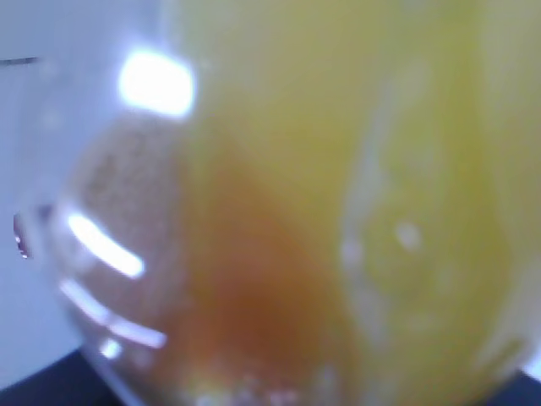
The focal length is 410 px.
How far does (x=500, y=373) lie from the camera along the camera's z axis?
7.3cm

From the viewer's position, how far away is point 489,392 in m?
0.065

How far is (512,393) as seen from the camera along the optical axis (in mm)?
64
